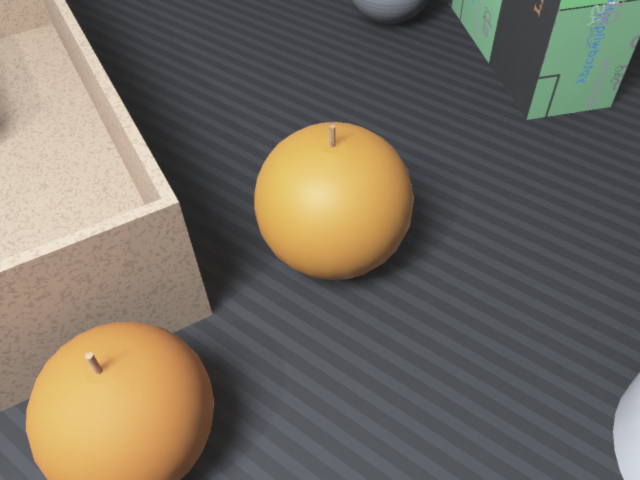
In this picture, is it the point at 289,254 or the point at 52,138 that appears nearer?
the point at 289,254

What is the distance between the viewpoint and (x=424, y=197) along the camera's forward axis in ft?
1.064

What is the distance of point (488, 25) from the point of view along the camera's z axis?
392 mm

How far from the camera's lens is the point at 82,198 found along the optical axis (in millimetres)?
327

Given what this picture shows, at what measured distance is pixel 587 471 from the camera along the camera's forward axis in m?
0.229

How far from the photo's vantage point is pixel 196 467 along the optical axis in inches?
9.23

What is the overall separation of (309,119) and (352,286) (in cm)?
12.8

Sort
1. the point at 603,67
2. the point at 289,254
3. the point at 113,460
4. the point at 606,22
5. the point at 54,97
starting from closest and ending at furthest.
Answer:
the point at 113,460 < the point at 289,254 < the point at 606,22 < the point at 603,67 < the point at 54,97

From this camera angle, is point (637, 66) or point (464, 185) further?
point (637, 66)

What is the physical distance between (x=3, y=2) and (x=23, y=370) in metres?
0.299

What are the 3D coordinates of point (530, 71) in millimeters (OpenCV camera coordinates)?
(121, -97, 348)

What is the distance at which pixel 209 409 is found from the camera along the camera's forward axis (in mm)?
215

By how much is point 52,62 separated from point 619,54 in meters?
0.359

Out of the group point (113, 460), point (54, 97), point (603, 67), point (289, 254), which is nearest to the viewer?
point (113, 460)

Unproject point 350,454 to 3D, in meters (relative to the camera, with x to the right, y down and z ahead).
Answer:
(0.012, 0.084, 0.236)

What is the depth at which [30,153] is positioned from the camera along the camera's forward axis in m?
0.353

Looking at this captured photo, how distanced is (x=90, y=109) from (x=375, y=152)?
21.3 cm

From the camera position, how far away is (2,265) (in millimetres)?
206

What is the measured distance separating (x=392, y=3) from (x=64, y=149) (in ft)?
0.750

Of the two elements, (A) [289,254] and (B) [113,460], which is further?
(A) [289,254]

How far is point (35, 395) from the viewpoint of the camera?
0.201 metres

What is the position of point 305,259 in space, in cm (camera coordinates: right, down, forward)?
(-0.6, 0.8, 25.6)
